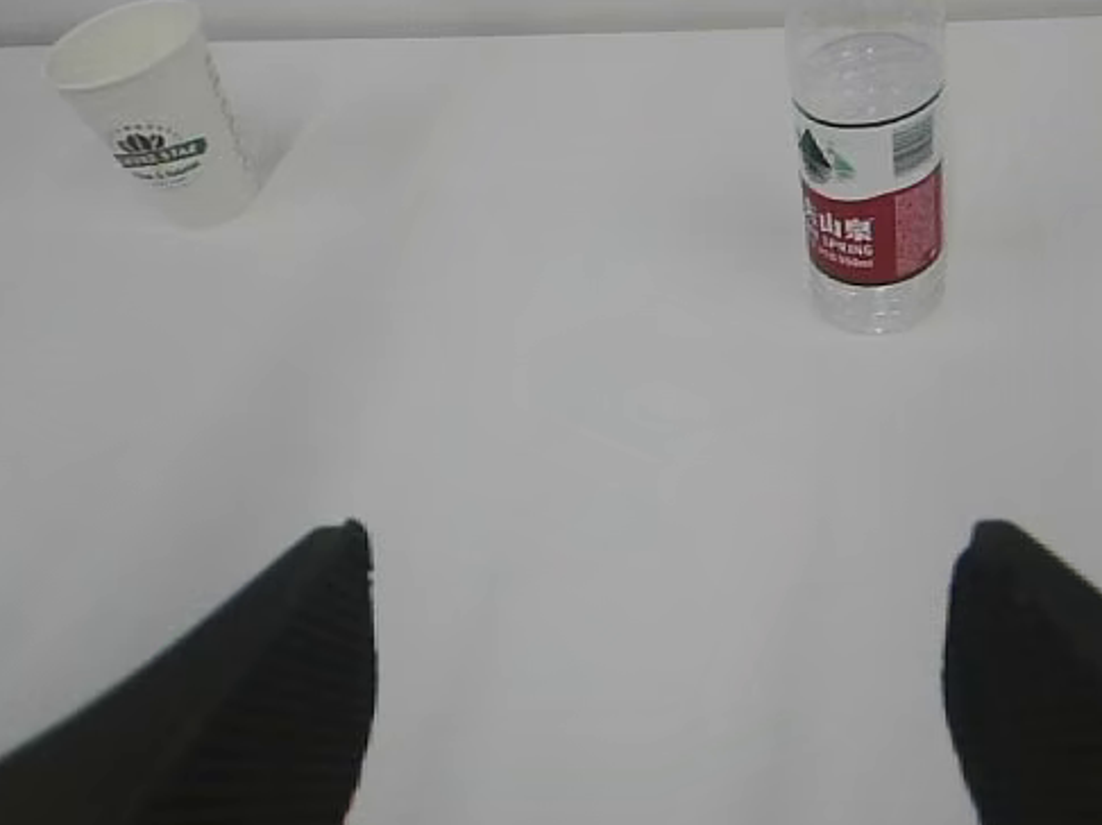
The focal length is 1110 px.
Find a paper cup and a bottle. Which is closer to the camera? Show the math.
Paper cup: at (130, 69), depth ≈ 64.0 cm
Bottle: at (867, 16), depth ≈ 41.6 cm
Comparison: 41.6 < 64.0
Closer to the camera: bottle
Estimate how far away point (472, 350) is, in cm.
55.8
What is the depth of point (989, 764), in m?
0.105
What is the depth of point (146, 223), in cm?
67.6
